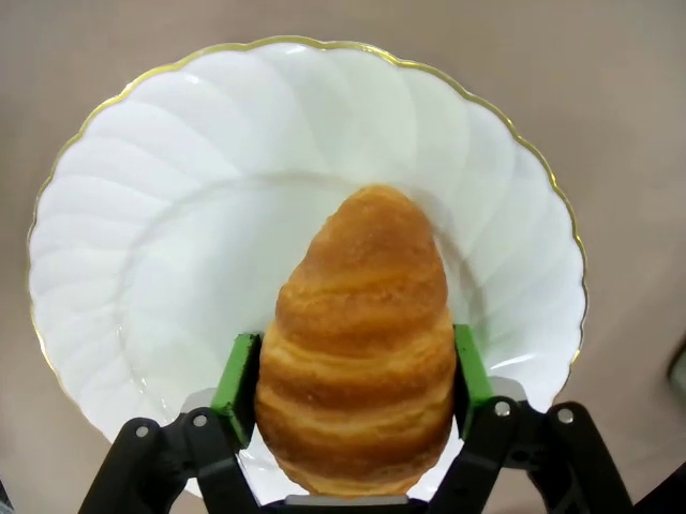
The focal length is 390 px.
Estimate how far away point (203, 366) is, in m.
0.147
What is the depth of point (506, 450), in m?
0.080
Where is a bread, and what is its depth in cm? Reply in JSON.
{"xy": [354, 401], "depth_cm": 9.8}
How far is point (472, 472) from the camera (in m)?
0.075
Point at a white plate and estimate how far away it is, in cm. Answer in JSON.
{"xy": [184, 202], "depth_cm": 11.5}
